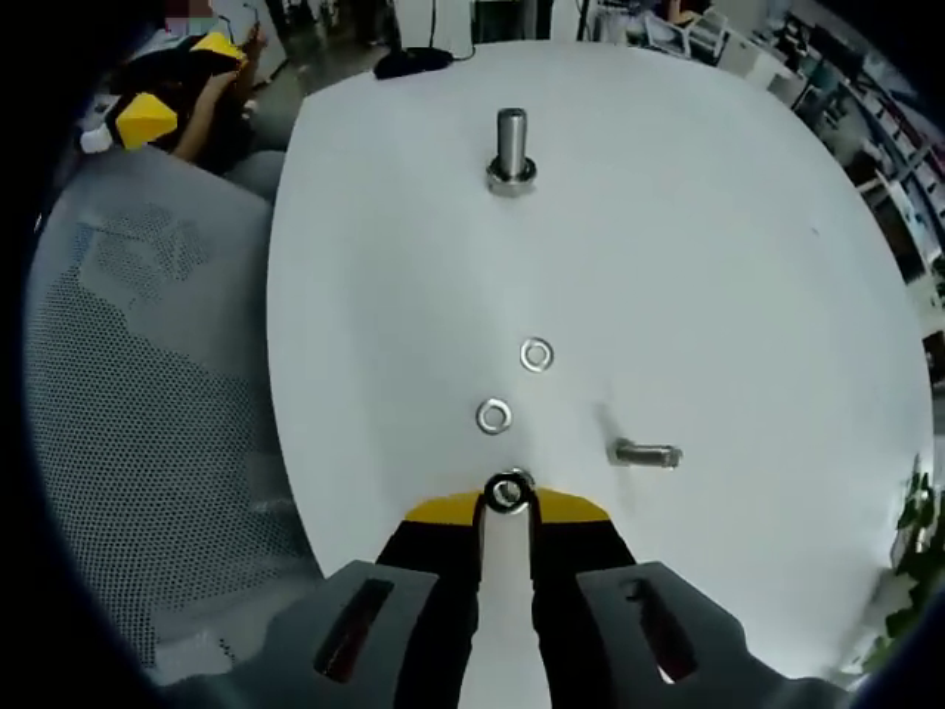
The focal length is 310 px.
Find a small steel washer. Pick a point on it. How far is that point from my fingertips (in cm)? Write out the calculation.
Where the fingertips would meet: at (519, 481), depth ≈ 12.8 cm
Small steel washer: at (493, 405), depth ≈ 16.9 cm
Forward = object depth − fingertip depth = 16.9 − 12.8 = 4.1 cm
Right of the fingertips ≈ -1.1 cm
Down from the fingertips ≈ -2.7 cm
Distance = √(forward² + right² + down²) = √(4.1² + (-1.1)² + (-2.7)²) = 5.0 cm
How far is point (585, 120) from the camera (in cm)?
23.8
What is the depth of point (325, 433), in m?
0.167
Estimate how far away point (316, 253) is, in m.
0.203
